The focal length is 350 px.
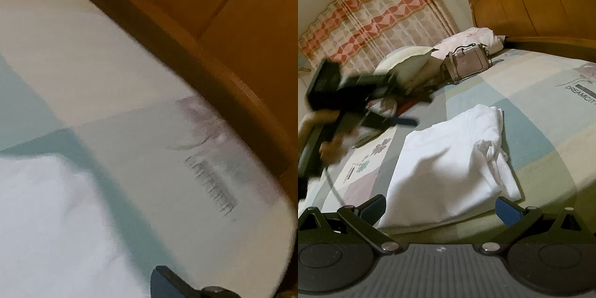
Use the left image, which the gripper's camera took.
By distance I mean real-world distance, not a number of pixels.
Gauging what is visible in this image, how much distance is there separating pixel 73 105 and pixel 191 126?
0.20m

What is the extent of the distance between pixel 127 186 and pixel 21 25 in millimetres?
297

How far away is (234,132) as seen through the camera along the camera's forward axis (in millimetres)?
622

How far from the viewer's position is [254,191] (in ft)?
1.72

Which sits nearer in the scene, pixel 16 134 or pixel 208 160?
pixel 16 134

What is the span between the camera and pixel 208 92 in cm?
63.3

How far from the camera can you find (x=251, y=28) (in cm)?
57.9

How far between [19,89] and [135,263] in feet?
0.75

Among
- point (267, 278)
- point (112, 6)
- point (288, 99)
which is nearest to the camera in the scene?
point (267, 278)

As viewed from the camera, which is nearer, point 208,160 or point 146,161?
point 146,161

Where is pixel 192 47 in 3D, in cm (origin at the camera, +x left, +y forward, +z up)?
(-8.4, 62.3, 18.3)

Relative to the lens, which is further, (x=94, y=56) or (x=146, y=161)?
(x=94, y=56)

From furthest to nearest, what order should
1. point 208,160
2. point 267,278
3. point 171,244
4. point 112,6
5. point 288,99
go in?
1. point 112,6
2. point 288,99
3. point 208,160
4. point 267,278
5. point 171,244

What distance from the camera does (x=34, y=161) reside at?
0.993 ft

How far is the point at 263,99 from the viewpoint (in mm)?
591

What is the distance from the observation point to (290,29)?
1.797 ft

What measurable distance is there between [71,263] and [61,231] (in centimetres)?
2.8

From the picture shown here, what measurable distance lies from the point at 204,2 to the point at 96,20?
204 mm

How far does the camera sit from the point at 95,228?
29.3 centimetres

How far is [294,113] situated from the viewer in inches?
22.36

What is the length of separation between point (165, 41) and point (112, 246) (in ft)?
1.52

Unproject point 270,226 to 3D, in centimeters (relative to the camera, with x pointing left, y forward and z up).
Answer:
(-18.1, 48.8, -10.6)

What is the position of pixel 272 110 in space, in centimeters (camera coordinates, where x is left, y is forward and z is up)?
(-21.7, 58.5, 6.8)
